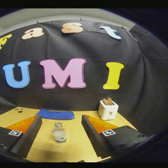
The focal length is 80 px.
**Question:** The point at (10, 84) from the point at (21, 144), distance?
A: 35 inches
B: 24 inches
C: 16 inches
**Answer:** A: 35 inches

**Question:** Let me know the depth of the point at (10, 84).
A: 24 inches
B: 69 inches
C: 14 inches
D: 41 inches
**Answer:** A: 24 inches

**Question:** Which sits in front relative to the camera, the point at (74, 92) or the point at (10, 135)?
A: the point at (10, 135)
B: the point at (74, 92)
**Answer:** A: the point at (10, 135)

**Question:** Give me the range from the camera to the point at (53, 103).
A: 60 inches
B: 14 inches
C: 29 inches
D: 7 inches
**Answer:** C: 29 inches

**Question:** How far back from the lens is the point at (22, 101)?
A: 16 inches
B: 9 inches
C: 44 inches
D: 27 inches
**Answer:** D: 27 inches

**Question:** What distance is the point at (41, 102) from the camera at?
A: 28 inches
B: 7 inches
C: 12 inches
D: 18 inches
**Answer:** A: 28 inches

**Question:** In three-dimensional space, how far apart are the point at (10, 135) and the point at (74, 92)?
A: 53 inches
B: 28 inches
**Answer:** B: 28 inches

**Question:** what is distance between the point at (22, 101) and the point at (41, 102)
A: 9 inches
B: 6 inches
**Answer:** A: 9 inches

